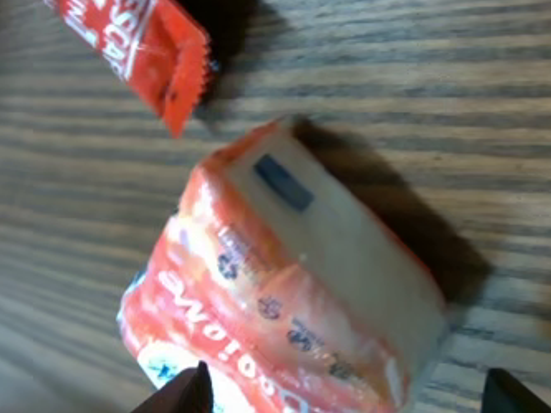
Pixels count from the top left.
How far off is the spot at pixel (388, 283) from whoever took this picture in cm? Digits only. Answer: 9.5
how far apart the spot at pixel (128, 384) and the spot at pixel (149, 0)
Use cm. Digits only. Answer: 15.4
How far is the spot at pixel (128, 384) from me, looking through this camera in cm? Digits only. Answer: 21.1
Between the spot at pixel (482, 327) and the spot at pixel (2, 365), what's the distance in cm? Digits only. Answer: 25.3
